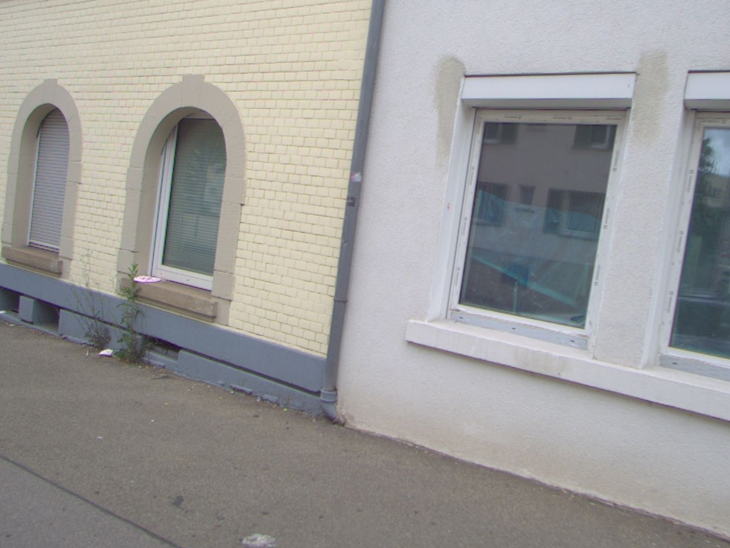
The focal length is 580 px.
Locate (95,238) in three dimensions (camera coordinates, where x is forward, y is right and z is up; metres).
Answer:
(6.76, -2.99, 0.38)

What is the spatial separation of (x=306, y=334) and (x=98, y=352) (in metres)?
2.84

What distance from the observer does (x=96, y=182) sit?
22.3 ft

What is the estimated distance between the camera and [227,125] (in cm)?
555

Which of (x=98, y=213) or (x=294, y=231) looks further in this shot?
(x=98, y=213)

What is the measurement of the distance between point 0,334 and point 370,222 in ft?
16.7

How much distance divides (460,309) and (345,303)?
0.90 metres

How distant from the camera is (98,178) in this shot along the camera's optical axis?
6.78 m

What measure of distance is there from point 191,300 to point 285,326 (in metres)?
1.16

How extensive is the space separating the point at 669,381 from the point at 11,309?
801 centimetres

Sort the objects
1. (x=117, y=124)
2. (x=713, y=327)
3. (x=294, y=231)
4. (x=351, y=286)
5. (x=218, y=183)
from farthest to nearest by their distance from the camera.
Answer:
(x=117, y=124) > (x=218, y=183) > (x=294, y=231) > (x=351, y=286) > (x=713, y=327)

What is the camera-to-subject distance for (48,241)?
766 centimetres

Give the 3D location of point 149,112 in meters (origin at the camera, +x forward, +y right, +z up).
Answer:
(6.28, -2.23, 1.61)

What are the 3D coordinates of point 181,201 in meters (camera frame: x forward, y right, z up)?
(6.62, -2.01, 0.76)

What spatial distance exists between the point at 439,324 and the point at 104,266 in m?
4.17

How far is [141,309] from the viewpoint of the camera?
608 cm

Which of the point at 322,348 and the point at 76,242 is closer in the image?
the point at 322,348

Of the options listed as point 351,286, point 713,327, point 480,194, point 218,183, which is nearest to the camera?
point 713,327

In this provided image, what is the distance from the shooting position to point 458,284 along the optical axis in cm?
436

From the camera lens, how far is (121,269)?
254 inches

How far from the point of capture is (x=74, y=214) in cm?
698

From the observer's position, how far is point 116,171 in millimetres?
6586

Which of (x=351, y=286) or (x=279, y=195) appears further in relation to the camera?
(x=279, y=195)
